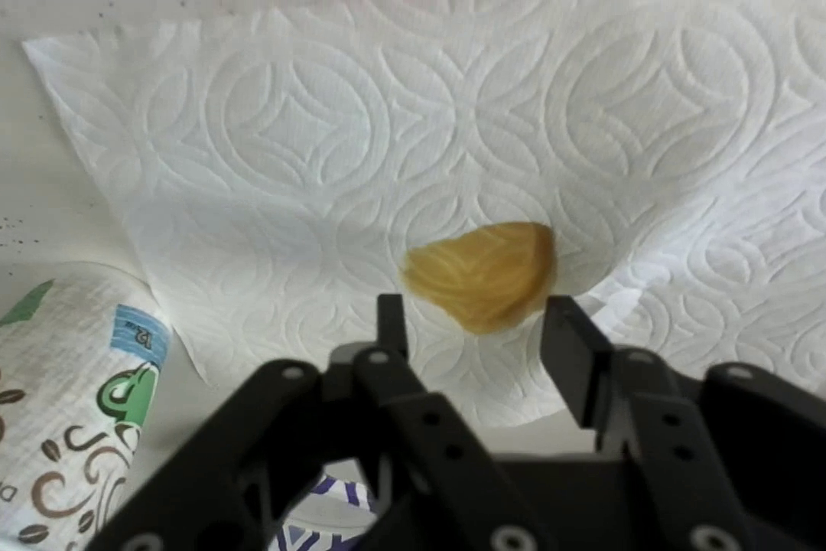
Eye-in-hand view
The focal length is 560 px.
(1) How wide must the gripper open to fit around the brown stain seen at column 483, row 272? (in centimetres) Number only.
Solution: 5.2
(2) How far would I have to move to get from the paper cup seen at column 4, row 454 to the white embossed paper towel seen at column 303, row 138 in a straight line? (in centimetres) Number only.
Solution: 13.3
